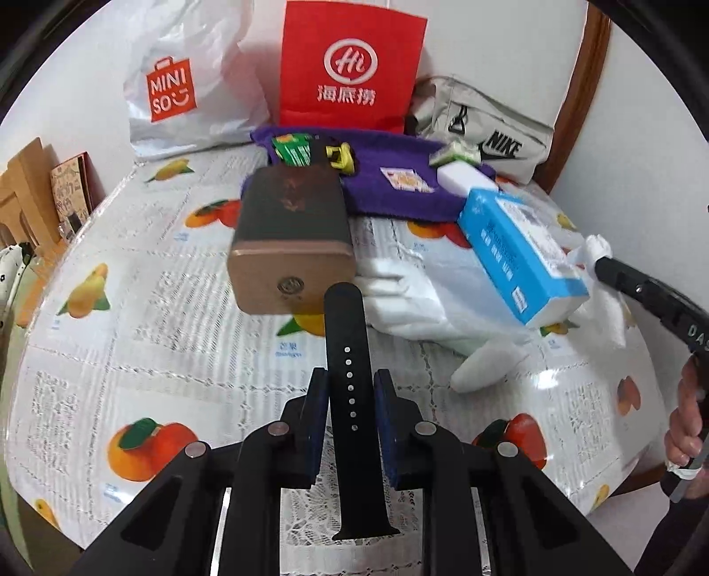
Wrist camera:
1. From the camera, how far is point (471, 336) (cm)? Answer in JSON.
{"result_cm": 18.0}
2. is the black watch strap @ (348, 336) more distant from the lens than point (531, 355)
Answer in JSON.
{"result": false}
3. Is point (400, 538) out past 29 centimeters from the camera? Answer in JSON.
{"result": false}
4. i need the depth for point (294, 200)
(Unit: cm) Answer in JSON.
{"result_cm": 18.1}
